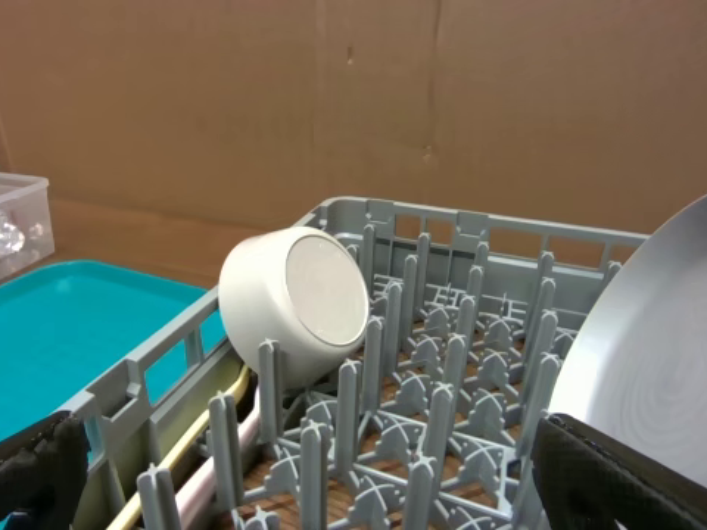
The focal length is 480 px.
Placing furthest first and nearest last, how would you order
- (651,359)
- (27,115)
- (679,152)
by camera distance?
1. (27,115)
2. (679,152)
3. (651,359)

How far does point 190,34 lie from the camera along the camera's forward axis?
24.96 inches

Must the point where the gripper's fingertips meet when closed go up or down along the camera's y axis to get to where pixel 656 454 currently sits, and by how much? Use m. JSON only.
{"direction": "down", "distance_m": 0.050}

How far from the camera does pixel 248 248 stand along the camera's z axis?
329mm

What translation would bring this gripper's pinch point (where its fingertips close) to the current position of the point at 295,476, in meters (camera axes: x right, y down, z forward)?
(-0.025, 0.089, 0.181)

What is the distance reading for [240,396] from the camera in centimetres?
32.6

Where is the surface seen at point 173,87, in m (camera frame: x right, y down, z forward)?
(-0.265, -0.261, 0.677)

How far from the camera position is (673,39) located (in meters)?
0.480

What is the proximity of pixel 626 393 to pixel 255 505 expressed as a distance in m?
0.216

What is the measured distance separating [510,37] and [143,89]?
1.690 ft

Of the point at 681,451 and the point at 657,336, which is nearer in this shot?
the point at 681,451

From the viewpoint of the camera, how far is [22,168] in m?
0.864

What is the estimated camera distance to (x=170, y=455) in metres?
0.271

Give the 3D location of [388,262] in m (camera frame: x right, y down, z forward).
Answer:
(0.037, -0.002, 0.530)

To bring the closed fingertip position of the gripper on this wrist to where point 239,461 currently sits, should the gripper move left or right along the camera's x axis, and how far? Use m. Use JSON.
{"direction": "left", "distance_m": 0.055}

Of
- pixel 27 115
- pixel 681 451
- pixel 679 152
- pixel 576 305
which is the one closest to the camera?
pixel 681 451

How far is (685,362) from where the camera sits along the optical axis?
9.73 inches

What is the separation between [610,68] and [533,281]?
0.232 meters

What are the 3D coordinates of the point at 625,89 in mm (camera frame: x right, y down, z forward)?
(274, -178, 506)

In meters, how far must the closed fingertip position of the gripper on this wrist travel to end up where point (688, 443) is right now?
0.194

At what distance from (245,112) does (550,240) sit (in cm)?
42.5

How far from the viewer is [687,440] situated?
0.214m

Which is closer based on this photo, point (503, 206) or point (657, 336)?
point (657, 336)

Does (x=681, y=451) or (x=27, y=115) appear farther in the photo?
(x=27, y=115)

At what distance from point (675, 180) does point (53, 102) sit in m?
0.902

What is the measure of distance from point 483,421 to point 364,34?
1.464ft

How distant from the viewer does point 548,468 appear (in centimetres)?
9.3
